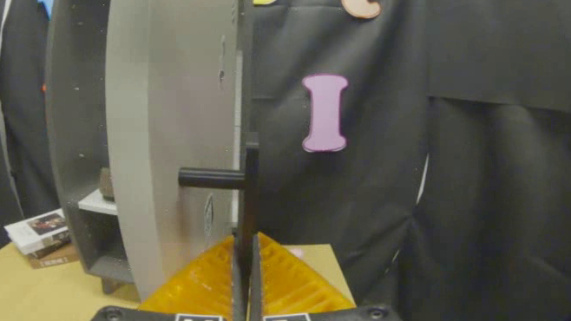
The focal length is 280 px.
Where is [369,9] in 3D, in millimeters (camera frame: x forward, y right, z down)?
(279, 106, -196)

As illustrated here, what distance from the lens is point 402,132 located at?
324mm

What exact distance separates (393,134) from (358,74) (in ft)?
0.298

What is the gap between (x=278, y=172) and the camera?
0.326m

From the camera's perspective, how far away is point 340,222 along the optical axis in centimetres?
35.6

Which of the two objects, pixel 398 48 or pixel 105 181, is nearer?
pixel 105 181

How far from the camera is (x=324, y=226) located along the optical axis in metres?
0.355

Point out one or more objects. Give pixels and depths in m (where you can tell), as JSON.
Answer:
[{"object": "pale shelf", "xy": [99, 203], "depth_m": 0.106}, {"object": "grey shoe cabinet", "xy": [75, 99]}, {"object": "tan worktop", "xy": [23, 304]}, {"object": "short black peg", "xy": [207, 178]}]

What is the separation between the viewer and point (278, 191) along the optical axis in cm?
33.3

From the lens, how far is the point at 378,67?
30.1 centimetres

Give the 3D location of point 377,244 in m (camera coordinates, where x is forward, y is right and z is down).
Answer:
(0.373, 0.132, 0.136)

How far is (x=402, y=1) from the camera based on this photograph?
0.275 m

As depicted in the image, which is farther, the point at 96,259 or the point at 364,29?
the point at 364,29

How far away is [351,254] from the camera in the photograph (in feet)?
1.231

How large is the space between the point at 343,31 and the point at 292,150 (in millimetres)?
166

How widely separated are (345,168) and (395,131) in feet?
0.259

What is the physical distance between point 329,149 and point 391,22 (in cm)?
19.2
